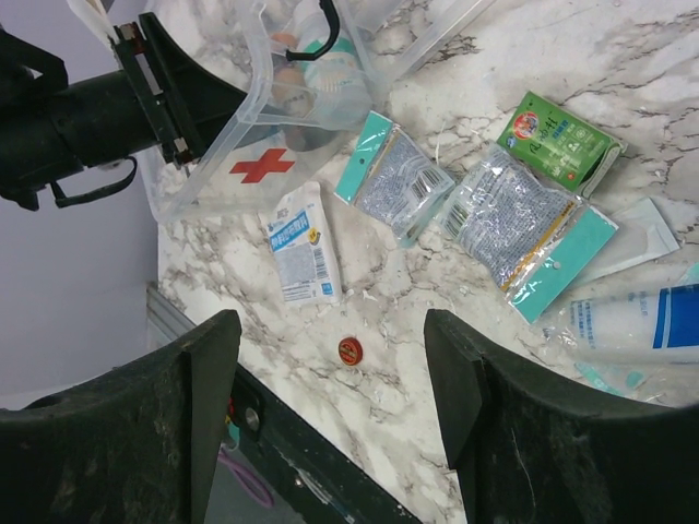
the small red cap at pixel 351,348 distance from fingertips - 26 cm
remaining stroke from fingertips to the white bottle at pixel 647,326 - 2 cm
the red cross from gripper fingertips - 25 cm
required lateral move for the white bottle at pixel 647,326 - right
